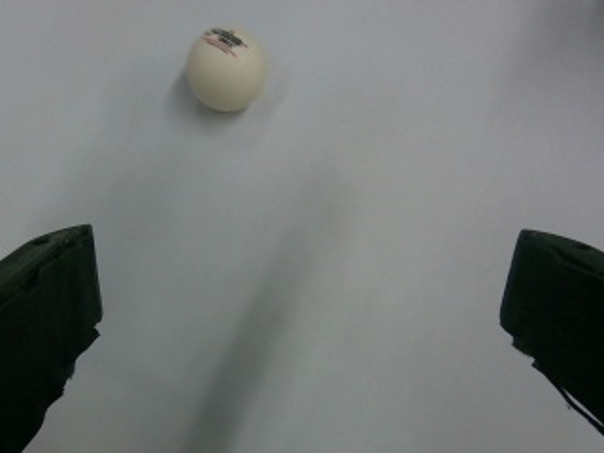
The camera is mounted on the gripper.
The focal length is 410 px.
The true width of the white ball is 4 centimetres.
